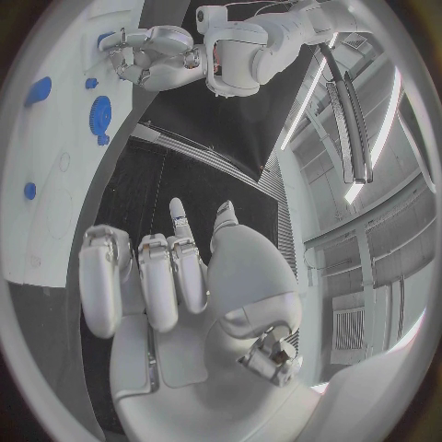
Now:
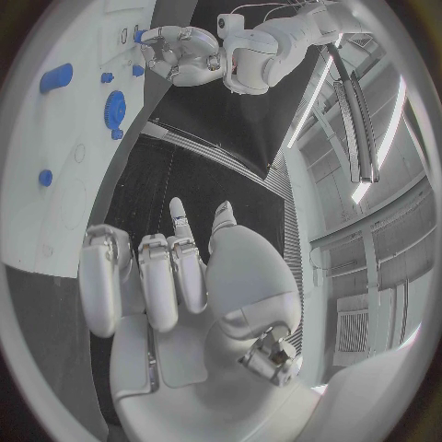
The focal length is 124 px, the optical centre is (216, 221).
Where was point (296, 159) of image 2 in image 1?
[290, 161]
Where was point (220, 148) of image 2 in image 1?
[213, 151]
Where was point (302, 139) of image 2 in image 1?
[295, 141]
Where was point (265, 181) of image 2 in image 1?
[258, 183]
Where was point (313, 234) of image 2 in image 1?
[307, 234]
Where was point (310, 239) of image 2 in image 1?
[304, 240]
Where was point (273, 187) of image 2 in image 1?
[266, 189]
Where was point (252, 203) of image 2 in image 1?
[245, 206]
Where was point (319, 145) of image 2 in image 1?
[313, 146]
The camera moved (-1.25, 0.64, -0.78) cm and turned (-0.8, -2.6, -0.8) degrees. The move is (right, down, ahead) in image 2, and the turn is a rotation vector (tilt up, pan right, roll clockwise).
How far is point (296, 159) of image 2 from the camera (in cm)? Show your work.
In image 1: (290, 161)
Lens distortion: too large to triangulate
Depth ≈ 193.0 cm
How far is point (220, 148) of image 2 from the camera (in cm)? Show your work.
In image 1: (213, 151)
Lens distortion: too large to triangulate
Depth ≈ 103.5 cm
